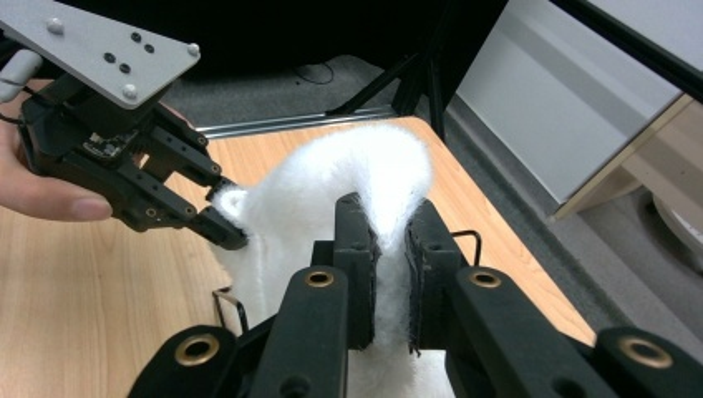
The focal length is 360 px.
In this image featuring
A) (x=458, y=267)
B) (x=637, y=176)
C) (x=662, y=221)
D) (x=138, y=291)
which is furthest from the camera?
(x=662, y=221)

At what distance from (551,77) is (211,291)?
137.6 cm

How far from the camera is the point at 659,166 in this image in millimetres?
1096

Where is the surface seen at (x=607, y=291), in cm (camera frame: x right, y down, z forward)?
(89.2, 32.1, 124.1)

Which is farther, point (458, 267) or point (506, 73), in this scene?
point (506, 73)

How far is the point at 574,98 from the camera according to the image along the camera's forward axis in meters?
1.237

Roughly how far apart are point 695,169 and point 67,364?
144.0cm

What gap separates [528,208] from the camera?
1422 millimetres

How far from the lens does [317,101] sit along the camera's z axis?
1583 millimetres

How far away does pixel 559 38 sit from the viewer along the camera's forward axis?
48.61 inches

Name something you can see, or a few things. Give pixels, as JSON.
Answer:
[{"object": "fur ridge", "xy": [390, 199]}]

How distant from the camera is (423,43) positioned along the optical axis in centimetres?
136.6

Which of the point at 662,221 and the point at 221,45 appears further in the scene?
the point at 662,221

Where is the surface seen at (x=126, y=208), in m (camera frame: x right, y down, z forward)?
(-0.122, 0.005, 0.195)

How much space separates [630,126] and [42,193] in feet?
4.628

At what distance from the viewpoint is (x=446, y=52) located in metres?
1.429

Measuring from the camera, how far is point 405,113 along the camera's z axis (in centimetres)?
158.5

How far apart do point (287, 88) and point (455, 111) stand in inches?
30.78
